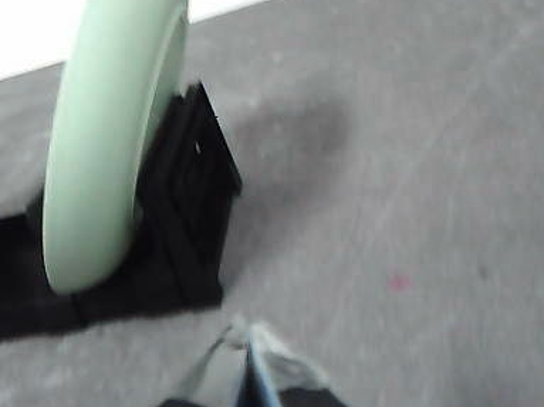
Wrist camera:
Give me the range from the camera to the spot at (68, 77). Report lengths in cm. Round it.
Its depth is about 24 centimetres.
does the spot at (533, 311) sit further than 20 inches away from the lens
No
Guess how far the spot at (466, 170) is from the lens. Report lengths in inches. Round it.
It's roughly 14 inches from the lens.
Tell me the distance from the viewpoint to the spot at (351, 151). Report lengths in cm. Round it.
I'd estimate 42 centimetres.
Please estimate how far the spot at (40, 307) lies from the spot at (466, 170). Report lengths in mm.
About 246 millimetres apart.
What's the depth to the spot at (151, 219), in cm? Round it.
Close to 30 centimetres.
